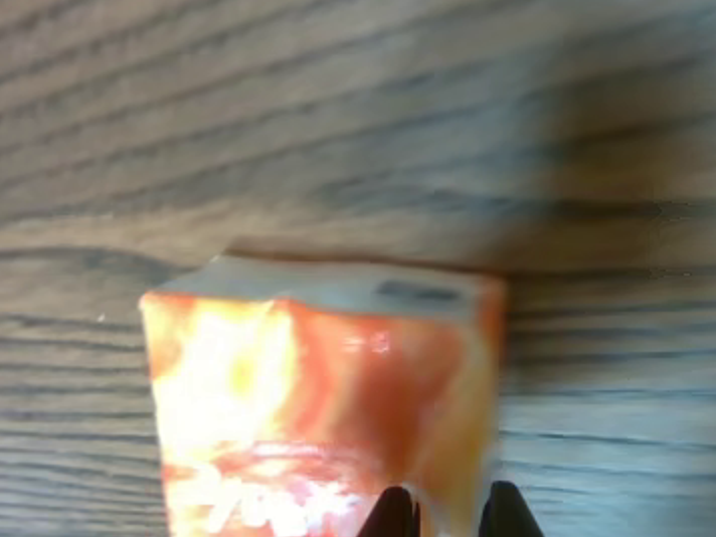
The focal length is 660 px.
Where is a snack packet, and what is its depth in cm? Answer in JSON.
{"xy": [324, 359], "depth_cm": 10.6}
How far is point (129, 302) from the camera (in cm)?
12.8
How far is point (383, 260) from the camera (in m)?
0.112
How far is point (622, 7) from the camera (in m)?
0.091
